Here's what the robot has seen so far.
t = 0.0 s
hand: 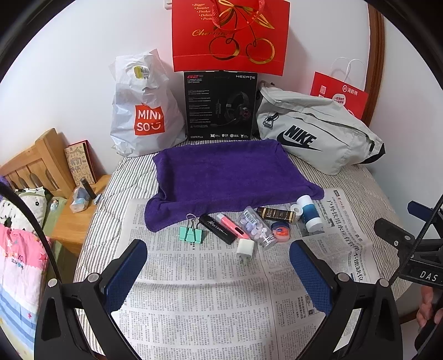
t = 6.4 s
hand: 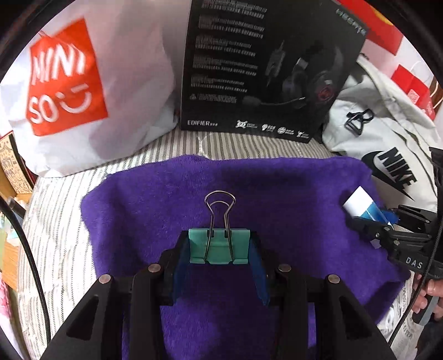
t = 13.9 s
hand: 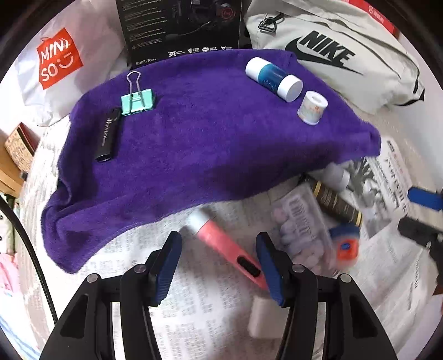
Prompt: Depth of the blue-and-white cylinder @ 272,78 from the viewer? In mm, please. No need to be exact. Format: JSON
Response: {"estimate_mm": 168}

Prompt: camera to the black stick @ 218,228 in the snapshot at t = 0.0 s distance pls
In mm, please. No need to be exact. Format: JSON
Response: {"estimate_mm": 308}

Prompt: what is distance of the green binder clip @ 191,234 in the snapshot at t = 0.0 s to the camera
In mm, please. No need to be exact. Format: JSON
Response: {"estimate_mm": 297}

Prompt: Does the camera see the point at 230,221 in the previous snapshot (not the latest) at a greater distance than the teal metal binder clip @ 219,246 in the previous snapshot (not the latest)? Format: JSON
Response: {"estimate": true}

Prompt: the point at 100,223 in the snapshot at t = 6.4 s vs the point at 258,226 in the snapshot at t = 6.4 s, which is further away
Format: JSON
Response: {"estimate": "point at 258,226 in the snapshot at t = 6.4 s"}

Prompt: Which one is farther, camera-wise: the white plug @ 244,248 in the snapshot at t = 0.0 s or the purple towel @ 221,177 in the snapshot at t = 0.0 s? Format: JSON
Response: {"estimate": "purple towel"}

